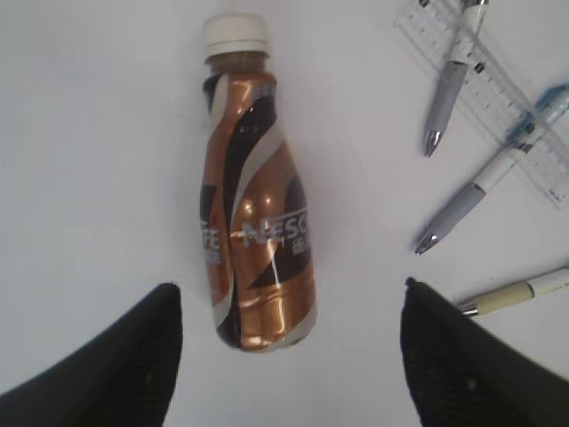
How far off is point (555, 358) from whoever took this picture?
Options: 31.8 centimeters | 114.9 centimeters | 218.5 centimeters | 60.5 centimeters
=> 31.8 centimeters
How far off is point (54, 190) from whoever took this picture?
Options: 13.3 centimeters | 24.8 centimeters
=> 24.8 centimeters
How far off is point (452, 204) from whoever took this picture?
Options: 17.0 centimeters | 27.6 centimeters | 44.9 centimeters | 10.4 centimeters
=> 27.6 centimeters
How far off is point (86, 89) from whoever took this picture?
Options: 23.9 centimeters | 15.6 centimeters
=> 23.9 centimeters
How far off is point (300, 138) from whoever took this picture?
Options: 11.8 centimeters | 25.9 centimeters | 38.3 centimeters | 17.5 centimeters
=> 25.9 centimeters
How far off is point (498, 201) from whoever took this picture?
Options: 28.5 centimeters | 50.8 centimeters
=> 28.5 centimeters
